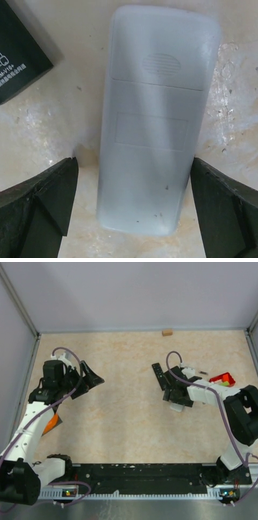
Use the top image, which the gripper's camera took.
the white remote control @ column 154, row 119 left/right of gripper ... right
